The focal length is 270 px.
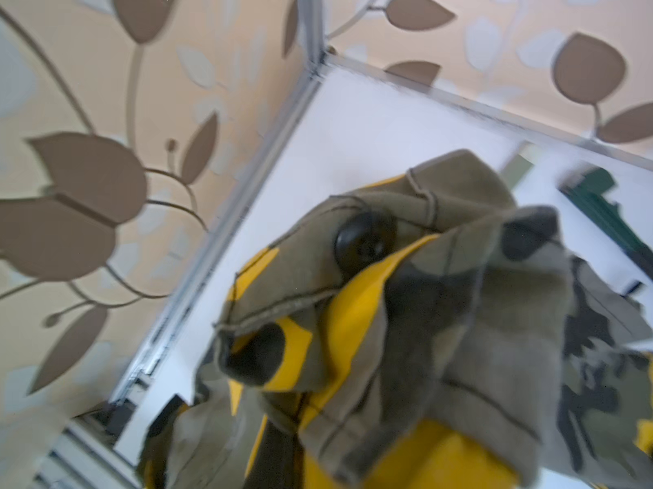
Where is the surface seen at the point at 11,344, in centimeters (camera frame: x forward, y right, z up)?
(25.0, -31.9, -9.5)

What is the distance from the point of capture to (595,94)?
435mm

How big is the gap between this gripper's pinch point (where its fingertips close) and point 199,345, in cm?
36.3

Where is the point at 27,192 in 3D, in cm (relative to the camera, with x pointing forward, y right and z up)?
(21.4, -25.8, 4.2)

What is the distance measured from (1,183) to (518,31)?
0.614 metres

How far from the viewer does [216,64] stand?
0.353 meters

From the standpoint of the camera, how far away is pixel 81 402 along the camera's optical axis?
1.209 ft

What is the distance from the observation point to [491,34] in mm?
423

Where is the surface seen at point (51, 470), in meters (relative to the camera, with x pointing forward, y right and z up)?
(0.346, -0.380, -0.293)

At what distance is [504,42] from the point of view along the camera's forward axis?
1.394 feet

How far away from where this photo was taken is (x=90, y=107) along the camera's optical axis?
0.235 metres

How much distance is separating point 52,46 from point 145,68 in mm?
82

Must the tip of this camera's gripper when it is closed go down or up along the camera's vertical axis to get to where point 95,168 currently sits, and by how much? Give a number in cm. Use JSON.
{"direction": "up", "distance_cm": 12.4}

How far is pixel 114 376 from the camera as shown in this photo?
1.348ft

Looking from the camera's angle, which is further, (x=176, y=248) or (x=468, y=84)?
(x=468, y=84)

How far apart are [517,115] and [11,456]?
861 millimetres

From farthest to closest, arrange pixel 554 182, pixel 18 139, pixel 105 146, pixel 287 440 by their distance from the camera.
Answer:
pixel 554 182
pixel 105 146
pixel 18 139
pixel 287 440

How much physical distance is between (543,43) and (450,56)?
0.395 feet

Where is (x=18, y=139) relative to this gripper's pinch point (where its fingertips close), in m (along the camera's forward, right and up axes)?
(0.102, -0.235, 0.128)

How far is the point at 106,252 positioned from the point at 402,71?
559mm

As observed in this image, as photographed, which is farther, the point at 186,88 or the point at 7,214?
the point at 186,88

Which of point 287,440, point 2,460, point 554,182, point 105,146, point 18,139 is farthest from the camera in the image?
point 554,182

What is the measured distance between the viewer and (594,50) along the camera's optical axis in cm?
39.1

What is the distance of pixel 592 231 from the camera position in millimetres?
433

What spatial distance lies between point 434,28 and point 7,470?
81.4 cm

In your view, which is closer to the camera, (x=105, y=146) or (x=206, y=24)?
(x=105, y=146)

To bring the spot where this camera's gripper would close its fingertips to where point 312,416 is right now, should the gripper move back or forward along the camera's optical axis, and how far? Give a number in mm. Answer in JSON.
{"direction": "back", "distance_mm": 25}
